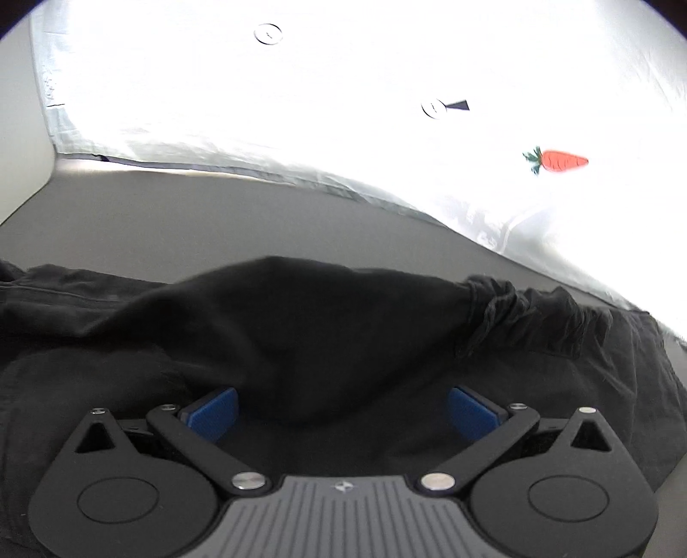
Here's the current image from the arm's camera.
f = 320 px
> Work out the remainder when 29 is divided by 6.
The remainder is 5, since 6 times 4 is 24.
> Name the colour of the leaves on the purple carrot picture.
The carrot is orange, with green leaves.
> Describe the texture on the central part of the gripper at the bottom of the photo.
It has a row of parallel raised ridges.
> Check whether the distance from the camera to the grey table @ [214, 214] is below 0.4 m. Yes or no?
Yes.
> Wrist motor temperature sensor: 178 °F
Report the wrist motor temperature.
178 °F
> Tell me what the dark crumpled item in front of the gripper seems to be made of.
Fabric
